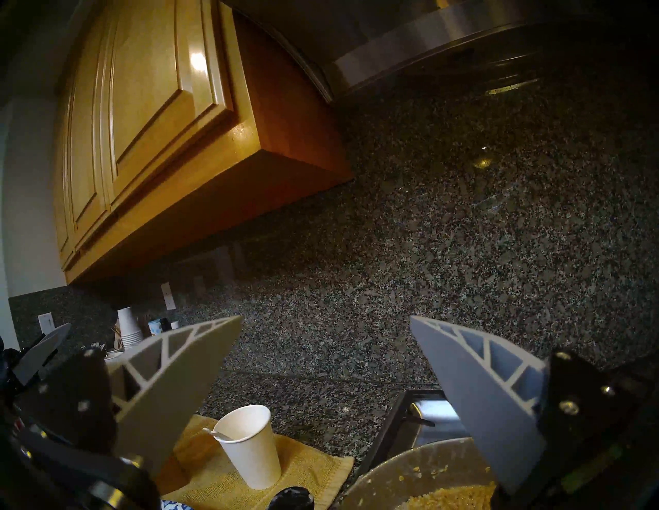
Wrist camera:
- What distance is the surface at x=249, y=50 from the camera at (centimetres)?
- 29.2 centimetres
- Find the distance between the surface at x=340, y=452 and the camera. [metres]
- 0.376 metres
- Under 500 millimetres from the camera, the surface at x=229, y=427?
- yes
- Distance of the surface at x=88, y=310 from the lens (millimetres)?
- 990 millimetres
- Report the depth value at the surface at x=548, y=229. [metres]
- 0.363 metres
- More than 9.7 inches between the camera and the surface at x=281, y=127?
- yes
